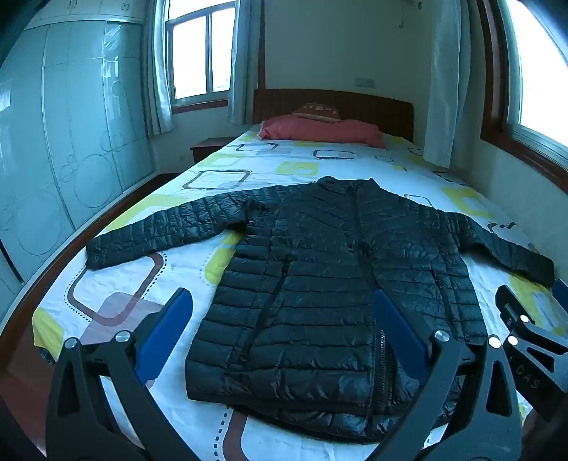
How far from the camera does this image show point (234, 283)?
368mm

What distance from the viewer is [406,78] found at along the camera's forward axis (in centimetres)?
138.1

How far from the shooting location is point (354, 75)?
1494mm

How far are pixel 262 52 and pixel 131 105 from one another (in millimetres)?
1441

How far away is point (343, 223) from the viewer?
1.736ft

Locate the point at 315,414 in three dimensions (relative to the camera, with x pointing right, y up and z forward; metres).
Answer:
(0.039, -0.227, 0.196)

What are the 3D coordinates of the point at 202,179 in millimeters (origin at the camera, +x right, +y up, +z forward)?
(-323, 198, 813)

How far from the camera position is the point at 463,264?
0.377m

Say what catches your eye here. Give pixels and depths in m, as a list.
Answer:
- black quilted puffer jacket (318, 284): 0.371 m

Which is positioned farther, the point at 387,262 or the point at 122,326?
the point at 387,262

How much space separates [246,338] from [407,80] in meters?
2.185

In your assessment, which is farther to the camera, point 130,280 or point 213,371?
point 130,280

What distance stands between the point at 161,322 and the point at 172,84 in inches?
102.29

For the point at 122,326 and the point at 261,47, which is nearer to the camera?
the point at 122,326

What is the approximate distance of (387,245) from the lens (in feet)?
1.497

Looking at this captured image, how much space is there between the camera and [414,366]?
2.45 inches

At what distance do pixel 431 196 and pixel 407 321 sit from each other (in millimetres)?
822

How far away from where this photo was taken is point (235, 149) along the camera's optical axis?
1.214 m
